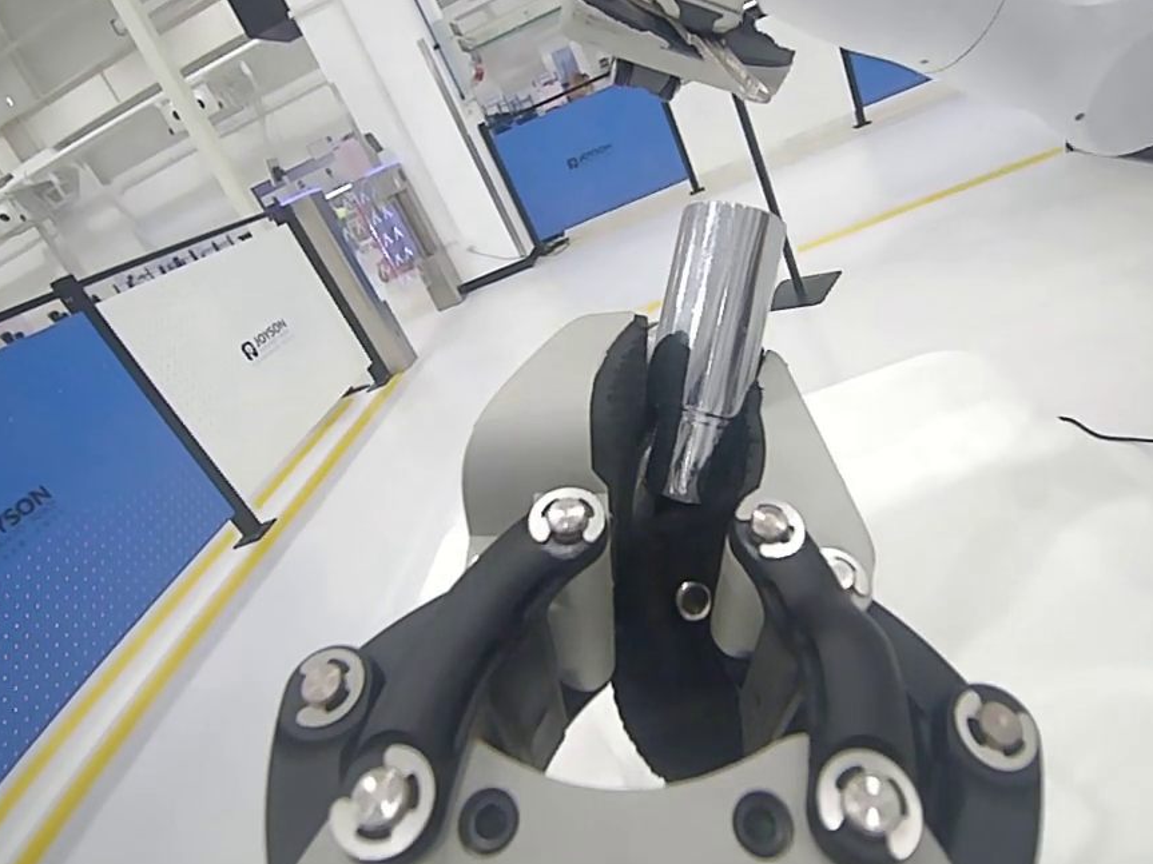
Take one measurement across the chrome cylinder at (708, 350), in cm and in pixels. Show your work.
Real span ≈ 5.1 cm
Edge pixels: (676, 500), (740, 205)
Apparent span = √((740 − 676)² + (500 − 205)²) = 302 px
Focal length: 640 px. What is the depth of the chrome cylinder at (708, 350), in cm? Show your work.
Distance = focal length × real span / apparent span = 640 × 5.1 / 302 = 10.8 cm
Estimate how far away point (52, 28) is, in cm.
448.1
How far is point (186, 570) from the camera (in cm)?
230.9
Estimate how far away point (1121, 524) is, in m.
0.397
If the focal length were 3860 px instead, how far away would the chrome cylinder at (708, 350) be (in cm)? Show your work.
Distance = focal length × real span / apparent span = 3860 × 5.1 / 302 = 65.2 cm
